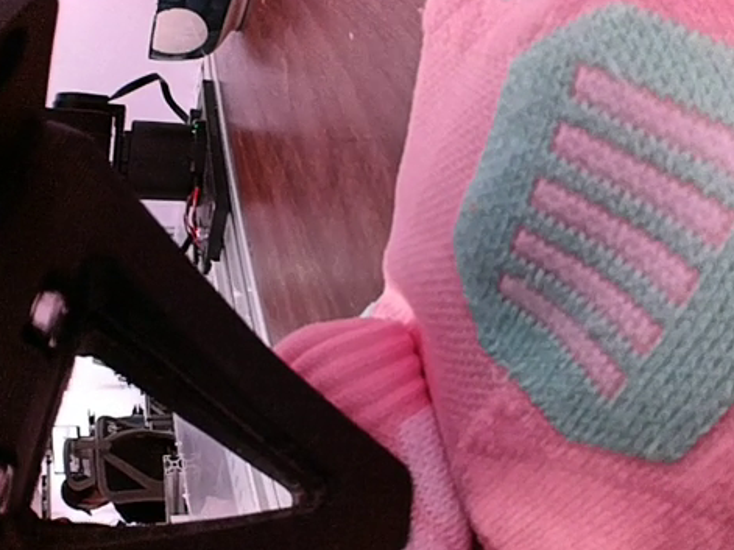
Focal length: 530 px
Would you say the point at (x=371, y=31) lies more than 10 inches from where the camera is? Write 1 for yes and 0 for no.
0
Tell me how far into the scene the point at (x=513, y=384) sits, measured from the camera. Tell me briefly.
Roughly 3.1 inches from the viewpoint.
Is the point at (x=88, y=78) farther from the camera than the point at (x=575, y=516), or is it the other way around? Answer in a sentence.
The point at (x=88, y=78) is deeper.
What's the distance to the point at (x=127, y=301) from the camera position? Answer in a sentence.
The point at (x=127, y=301) sits about 2.7 inches away.
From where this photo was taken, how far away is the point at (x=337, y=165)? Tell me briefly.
5.9 inches or so.
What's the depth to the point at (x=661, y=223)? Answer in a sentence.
It's 2.4 inches away.
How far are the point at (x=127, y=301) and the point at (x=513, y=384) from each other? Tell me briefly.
2.3 inches or so.
